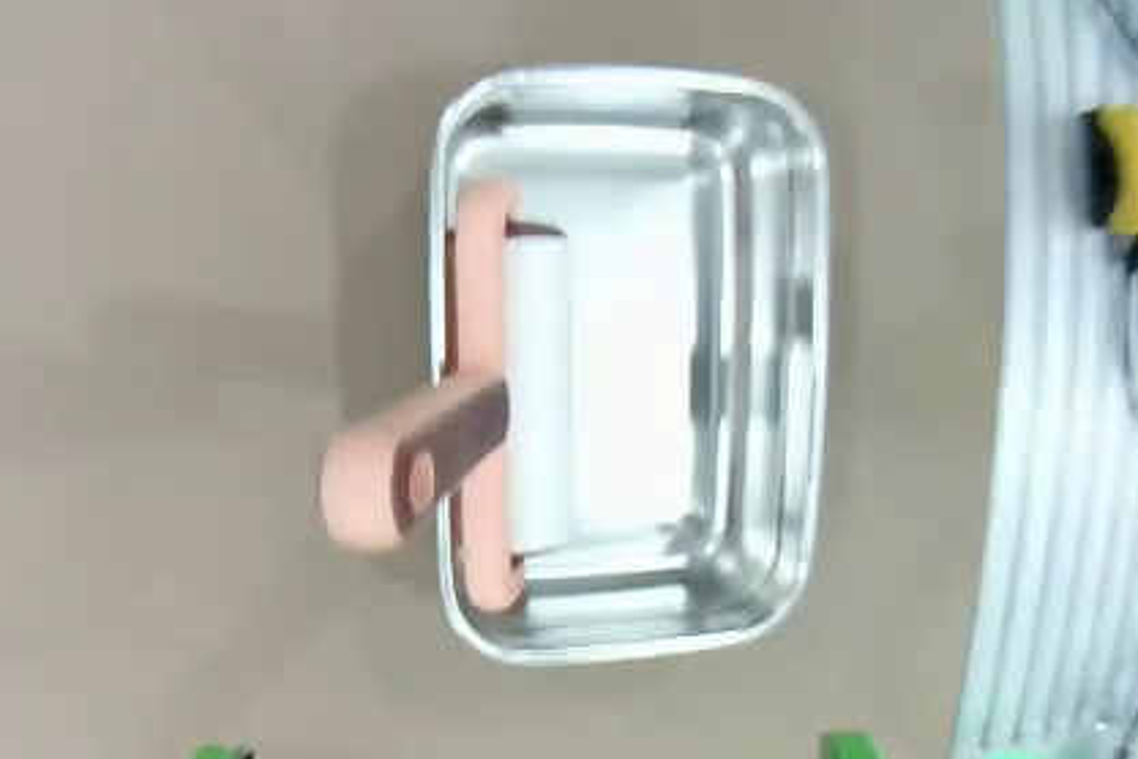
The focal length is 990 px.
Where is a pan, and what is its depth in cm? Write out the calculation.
Pixel: (787, 364)
Endpoints: (627, 66), (627, 659)
Size in the image = 659 − 66 = 593 px
Real size ≈ 18.7 cm
Distance from the camera = focal length × real size / size in the image = 990 × 18.7 / 593 = 31.2 cm
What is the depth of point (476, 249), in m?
0.283
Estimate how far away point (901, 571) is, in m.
0.405
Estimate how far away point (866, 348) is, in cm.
37.8
